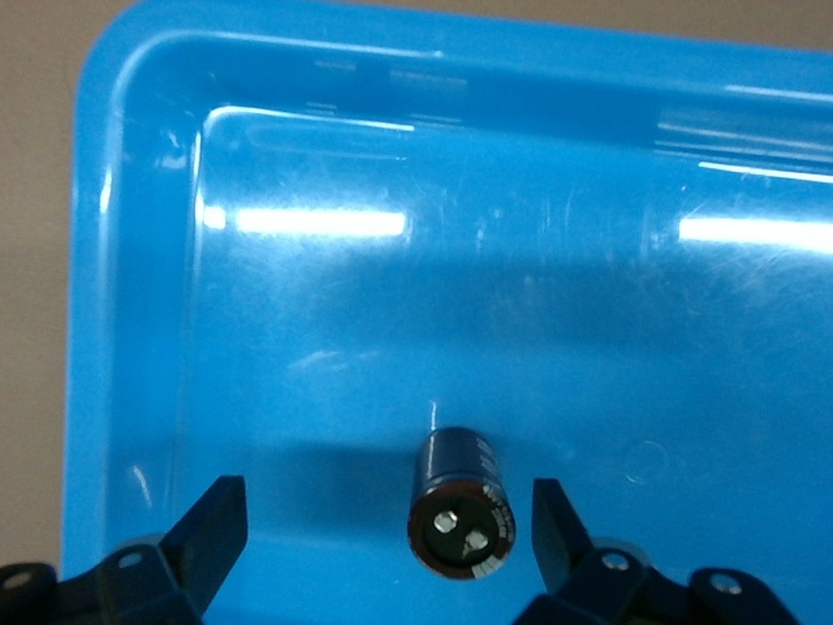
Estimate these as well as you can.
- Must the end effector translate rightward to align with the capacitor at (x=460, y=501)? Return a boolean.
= True
